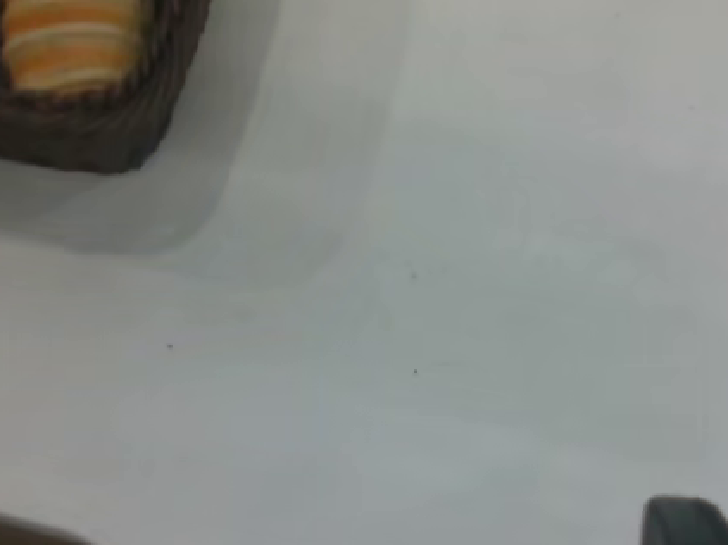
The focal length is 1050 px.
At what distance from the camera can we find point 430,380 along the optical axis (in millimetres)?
444

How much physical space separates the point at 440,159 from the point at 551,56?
0.084 m

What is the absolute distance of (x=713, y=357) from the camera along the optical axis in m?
0.451

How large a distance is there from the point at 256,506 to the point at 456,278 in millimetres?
133

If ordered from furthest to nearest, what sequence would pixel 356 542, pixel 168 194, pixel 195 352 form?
pixel 168 194 > pixel 195 352 > pixel 356 542

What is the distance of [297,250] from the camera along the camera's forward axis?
472 mm

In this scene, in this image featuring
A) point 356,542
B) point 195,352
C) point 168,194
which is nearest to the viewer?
point 356,542

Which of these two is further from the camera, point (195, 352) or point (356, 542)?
point (195, 352)

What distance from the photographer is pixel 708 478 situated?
0.426m

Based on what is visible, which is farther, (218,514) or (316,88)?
(316,88)

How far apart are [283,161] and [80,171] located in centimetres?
9.3

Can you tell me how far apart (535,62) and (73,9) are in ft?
0.716

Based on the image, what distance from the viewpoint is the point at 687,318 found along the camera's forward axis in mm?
459

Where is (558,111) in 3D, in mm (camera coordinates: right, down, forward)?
(94, -78, 509)

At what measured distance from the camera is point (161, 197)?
0.484 m

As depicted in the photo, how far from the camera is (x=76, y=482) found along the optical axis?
0.423m

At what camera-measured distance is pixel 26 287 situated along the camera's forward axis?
46.2 centimetres

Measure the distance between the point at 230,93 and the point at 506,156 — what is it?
13.6cm

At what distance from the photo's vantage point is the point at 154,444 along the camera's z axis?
0.430m

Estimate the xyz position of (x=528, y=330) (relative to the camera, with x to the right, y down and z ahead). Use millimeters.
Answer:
(72, 25, 455)

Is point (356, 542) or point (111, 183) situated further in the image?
point (111, 183)

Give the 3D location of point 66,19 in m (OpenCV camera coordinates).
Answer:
(-0.127, -0.108, 0.459)

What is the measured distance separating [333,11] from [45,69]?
0.151 m
